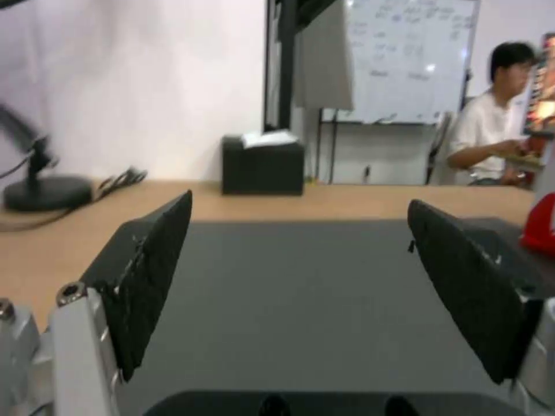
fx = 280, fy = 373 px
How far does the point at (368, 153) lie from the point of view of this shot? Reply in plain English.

The point at (368, 153) appears at a camera distance of 125.2 inches.

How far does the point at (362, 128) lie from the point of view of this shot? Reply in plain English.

The point at (362, 128) appears at a camera distance of 122.0 inches.

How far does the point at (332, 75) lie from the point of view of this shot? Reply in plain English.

The point at (332, 75) appears at a camera distance of 69.6 inches.

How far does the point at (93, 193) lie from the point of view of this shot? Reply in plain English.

The point at (93, 193) appears at a camera distance of 24.8 inches.

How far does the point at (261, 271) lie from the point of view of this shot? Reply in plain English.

The point at (261, 271) appears at a camera distance of 15.9 inches.

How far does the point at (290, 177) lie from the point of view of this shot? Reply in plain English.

The point at (290, 177) appears at a camera distance of 27.4 inches.

